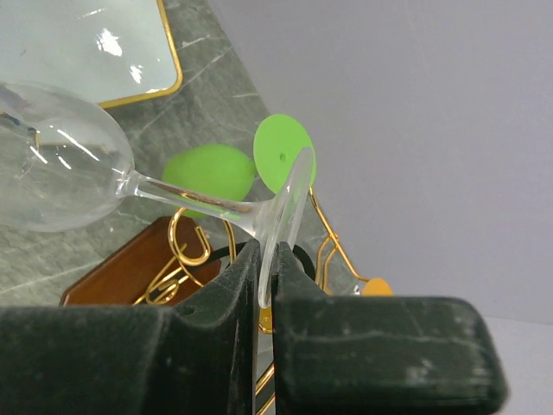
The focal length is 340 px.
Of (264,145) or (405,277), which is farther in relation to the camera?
(405,277)

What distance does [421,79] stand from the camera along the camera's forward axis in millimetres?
457

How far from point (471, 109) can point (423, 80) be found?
73 millimetres

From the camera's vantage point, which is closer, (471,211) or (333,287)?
(471,211)

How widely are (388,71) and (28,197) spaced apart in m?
0.46

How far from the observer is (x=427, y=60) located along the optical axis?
0.44 metres

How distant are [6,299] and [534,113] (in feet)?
2.08

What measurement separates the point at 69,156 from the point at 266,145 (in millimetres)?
166

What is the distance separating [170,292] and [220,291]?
39.1 centimetres

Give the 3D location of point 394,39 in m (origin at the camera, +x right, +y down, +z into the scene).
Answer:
(0.148, -0.220, 0.447)

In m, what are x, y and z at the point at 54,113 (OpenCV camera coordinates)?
(-0.102, -0.041, 0.150)

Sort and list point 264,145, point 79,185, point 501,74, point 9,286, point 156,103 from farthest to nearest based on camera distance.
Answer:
point 156,103 > point 501,74 > point 9,286 > point 264,145 > point 79,185

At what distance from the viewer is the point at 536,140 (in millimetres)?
422

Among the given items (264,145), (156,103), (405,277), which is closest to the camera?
(264,145)

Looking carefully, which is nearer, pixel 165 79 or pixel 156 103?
pixel 165 79

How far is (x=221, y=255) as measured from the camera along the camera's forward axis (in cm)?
45.5

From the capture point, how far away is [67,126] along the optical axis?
149 millimetres

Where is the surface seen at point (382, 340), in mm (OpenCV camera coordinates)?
(11, 15, 36)

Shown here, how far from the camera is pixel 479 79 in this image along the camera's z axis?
418 millimetres

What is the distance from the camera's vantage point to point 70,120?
0.15 meters

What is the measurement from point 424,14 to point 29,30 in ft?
1.44

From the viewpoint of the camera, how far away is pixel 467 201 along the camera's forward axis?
0.53 metres

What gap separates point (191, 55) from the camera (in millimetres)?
542
